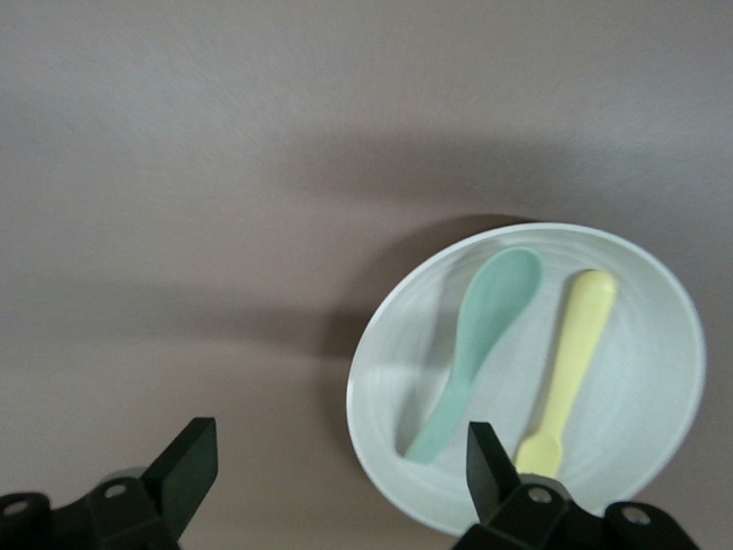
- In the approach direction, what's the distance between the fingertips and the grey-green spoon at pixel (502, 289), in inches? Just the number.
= 3.1
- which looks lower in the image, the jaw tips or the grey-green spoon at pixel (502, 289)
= the jaw tips
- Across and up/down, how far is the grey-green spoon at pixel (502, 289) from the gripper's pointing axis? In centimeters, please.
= right: 8.1; up: 5.1
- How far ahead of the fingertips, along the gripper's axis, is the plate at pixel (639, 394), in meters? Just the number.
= 0.108
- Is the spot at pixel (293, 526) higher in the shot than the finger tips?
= no
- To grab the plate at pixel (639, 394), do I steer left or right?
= right
